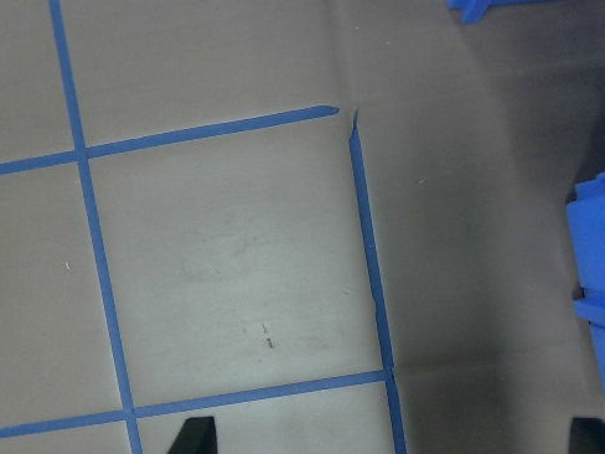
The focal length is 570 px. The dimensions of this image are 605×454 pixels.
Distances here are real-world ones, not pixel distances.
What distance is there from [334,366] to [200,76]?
280 millimetres

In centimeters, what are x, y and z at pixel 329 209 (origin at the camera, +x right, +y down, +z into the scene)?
(2.3, -1.6, 50.0)

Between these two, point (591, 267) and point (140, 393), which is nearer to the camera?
point (591, 267)

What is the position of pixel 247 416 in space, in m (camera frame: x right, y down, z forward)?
(-0.049, 0.170, 0.514)

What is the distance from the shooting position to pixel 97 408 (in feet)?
1.735

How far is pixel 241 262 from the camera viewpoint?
510 millimetres

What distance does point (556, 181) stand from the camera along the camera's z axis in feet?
1.570

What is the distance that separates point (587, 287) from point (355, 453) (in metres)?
0.246

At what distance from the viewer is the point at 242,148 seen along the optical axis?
19.93 inches

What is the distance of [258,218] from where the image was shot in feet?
1.663

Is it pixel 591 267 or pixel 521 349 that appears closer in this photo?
pixel 591 267

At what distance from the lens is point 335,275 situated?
50.1 cm

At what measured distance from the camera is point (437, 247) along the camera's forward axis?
0.491 metres

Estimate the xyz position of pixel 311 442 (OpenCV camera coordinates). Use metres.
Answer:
(0.008, 0.193, 0.509)

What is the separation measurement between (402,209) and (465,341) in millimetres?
129

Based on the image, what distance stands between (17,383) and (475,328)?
0.417 metres

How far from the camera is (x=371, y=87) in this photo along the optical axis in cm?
49.3

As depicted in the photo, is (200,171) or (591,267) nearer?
(591,267)

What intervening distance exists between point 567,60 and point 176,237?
0.368 metres

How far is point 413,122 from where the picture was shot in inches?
19.28

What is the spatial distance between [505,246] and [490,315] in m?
0.062
